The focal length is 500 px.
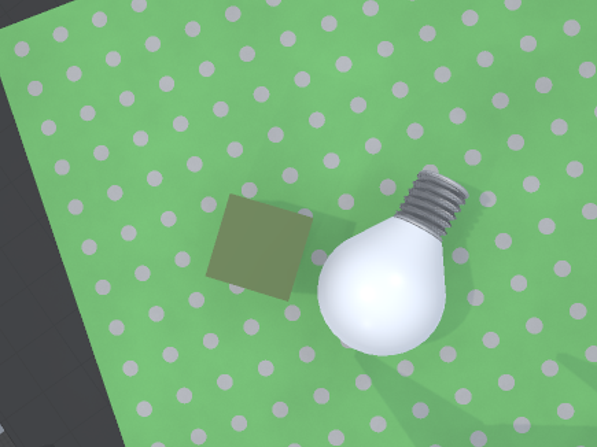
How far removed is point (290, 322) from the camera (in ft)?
0.884

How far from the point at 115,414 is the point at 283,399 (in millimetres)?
92

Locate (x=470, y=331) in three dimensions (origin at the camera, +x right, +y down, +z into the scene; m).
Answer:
(0.089, 0.057, 0.273)

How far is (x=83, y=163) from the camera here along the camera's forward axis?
268 mm

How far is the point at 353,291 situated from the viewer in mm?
218

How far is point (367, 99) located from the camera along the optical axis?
274 mm

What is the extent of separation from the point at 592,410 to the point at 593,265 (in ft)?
0.246

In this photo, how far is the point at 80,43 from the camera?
0.884 ft

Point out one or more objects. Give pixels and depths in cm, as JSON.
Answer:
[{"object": "cube", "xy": [258, 247], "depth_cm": 23.0}, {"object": "bulb", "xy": [393, 273], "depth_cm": 21.6}]

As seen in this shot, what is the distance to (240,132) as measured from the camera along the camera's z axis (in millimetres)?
271

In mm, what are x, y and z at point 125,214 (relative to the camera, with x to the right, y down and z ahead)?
(-95, -5, 268)

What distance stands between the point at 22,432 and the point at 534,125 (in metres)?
0.321

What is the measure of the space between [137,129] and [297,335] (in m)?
0.141

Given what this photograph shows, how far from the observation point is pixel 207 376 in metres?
0.267

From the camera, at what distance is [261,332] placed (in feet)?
0.882
